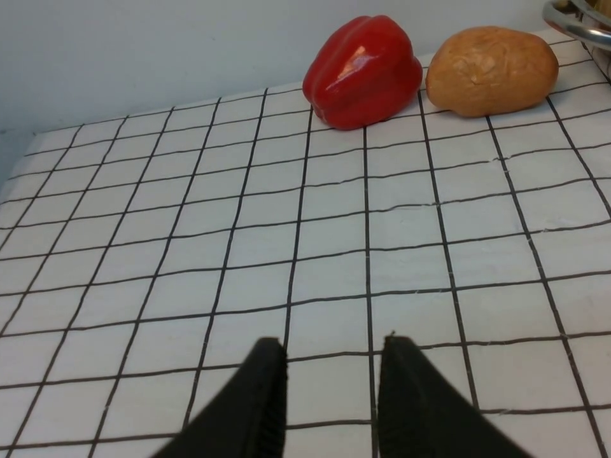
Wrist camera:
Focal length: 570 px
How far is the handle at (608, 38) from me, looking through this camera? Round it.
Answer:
36 centimeters
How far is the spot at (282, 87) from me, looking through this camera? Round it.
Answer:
57 centimeters
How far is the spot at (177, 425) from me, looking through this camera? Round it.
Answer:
30 centimeters
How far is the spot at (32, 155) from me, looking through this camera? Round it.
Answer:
56 centimeters
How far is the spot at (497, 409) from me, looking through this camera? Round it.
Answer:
27 centimeters
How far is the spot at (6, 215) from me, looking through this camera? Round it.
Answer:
48 centimeters
